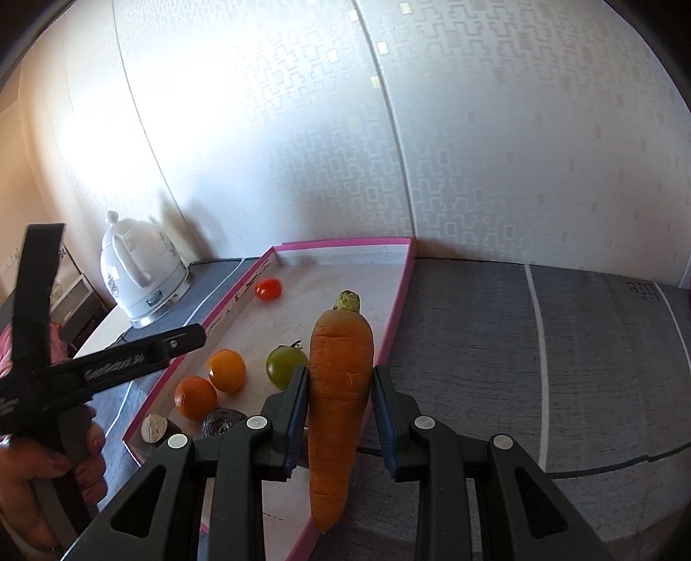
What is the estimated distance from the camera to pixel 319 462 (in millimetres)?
97

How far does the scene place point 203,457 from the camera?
0.063m

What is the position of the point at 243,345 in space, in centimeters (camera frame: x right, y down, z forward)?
(-9.7, 4.4, 25.3)

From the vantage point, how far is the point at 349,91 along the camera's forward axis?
0.613ft

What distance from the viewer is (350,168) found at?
244mm

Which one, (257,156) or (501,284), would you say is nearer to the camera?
(501,284)

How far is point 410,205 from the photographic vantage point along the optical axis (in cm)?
25.1

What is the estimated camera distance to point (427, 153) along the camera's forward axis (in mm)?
204

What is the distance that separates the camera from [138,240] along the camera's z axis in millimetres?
317

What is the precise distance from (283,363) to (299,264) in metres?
0.179

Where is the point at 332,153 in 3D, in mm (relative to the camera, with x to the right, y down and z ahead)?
(-8, -150, 240)

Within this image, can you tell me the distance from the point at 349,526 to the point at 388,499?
28 mm

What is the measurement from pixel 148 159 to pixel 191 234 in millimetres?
175

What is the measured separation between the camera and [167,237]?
14.96 inches

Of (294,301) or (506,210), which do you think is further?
(294,301)

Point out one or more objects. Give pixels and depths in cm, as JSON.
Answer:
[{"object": "orange carrot", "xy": [339, 389], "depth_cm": 10.5}]

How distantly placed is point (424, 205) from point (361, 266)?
0.100m

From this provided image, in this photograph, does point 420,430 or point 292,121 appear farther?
point 292,121
